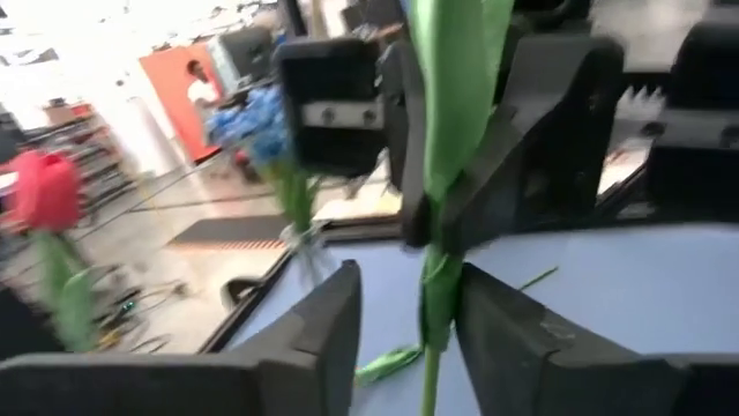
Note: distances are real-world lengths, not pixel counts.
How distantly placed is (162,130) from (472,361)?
19.655ft

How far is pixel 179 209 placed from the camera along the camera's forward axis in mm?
4135

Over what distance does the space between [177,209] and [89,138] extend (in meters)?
1.790

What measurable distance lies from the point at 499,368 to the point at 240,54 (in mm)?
4076

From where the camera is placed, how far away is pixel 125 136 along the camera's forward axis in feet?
16.417

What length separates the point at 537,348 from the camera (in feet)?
0.200

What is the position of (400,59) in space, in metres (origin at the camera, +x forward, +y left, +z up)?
(0.127, -0.009, 0.052)

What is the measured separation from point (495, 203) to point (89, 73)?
602.4 centimetres

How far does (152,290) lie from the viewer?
2646 mm

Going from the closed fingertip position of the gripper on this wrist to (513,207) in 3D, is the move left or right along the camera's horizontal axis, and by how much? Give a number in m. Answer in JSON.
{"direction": "right", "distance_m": 0.024}

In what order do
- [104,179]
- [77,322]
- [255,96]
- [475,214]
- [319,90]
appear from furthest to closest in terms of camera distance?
[104,179] → [255,96] → [77,322] → [319,90] → [475,214]

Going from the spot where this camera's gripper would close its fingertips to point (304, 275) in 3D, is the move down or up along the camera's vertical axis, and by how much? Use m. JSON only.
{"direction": "down", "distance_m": 0.066}

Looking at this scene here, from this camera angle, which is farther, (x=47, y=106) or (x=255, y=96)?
(x=47, y=106)

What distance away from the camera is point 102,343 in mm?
2202

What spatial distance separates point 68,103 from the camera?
14.859ft

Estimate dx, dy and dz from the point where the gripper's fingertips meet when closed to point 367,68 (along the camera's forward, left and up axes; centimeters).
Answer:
(4.8, 1.2, 7.9)

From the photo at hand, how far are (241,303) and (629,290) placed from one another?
1.731ft

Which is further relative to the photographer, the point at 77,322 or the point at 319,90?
the point at 77,322

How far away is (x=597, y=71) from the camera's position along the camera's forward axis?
0.350ft

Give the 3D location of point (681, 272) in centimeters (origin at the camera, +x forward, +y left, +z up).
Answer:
(41.1, -34.3, -6.7)

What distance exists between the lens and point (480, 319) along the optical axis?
0.083 meters

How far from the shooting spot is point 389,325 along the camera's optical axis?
0.475 meters

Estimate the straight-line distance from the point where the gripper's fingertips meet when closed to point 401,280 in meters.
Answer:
0.446

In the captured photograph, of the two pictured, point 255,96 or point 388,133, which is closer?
point 388,133

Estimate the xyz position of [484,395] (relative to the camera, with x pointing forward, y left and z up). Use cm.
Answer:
(8.3, -2.5, -4.1)

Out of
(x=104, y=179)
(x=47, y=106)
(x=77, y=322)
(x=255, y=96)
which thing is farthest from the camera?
(x=104, y=179)

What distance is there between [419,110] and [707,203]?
0.104m
